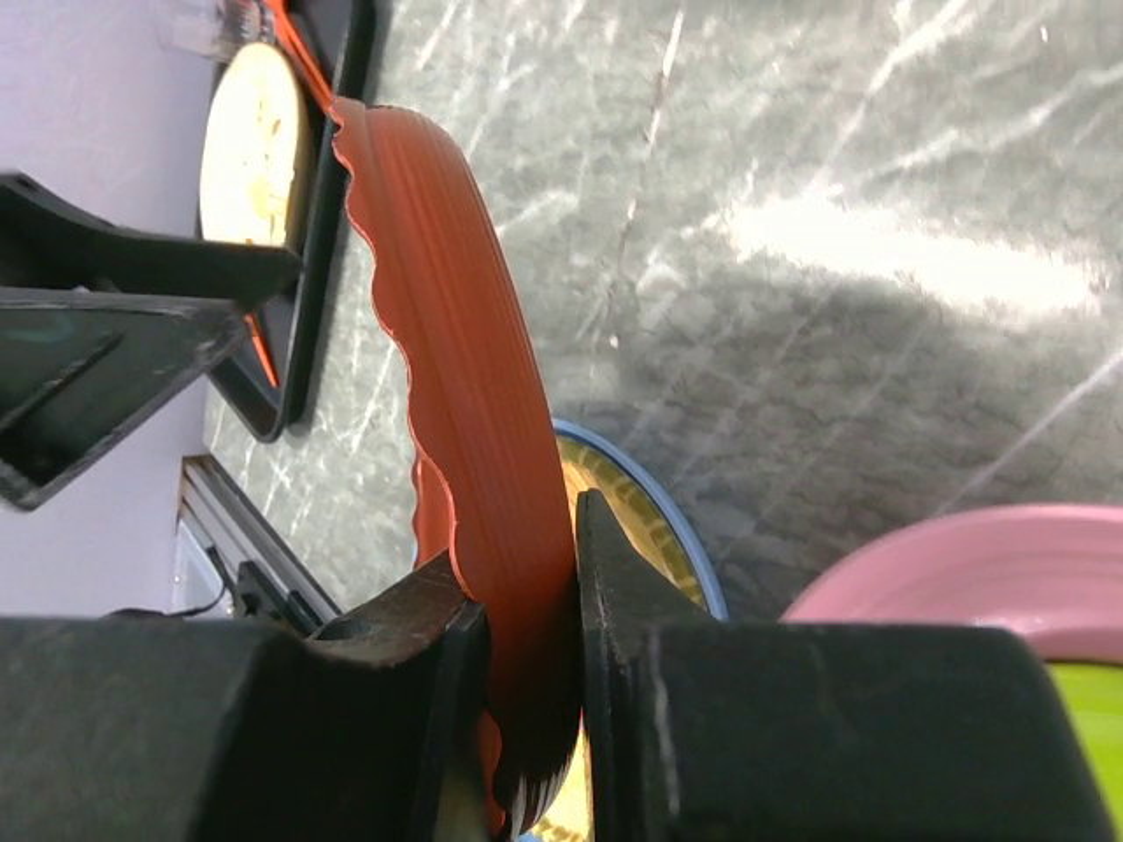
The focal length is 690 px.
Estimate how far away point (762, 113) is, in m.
0.249
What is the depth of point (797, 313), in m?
0.241
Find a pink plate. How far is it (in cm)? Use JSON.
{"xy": [983, 570], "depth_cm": 18.2}
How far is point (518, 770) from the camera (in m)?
0.104
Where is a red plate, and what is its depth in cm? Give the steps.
Location: (457, 351)
Endpoints: (409, 111), (546, 804)
Span in pixels = sqrt((546 - 409)^2 + (804 - 111)^2) = 706 px
Physical span ≈ 11.7 cm
Distance from the camera = focal length * physical span / span in pixels = 690 * 11.7 / 706 = 11.4 cm
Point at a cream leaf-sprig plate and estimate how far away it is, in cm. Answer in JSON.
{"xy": [255, 149], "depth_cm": 55.9}
